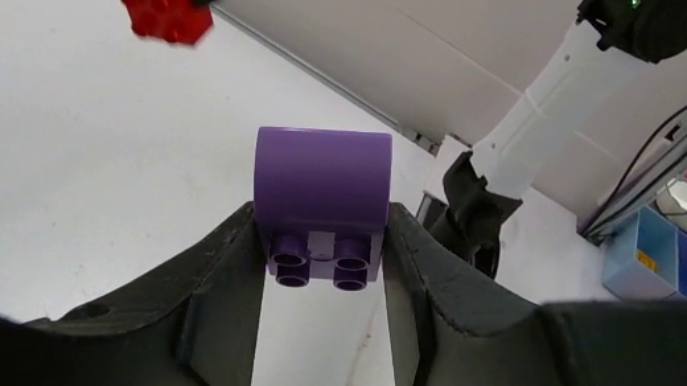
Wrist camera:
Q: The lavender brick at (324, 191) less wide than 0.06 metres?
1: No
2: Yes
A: 2
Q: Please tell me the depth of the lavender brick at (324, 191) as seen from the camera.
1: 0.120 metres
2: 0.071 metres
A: 1
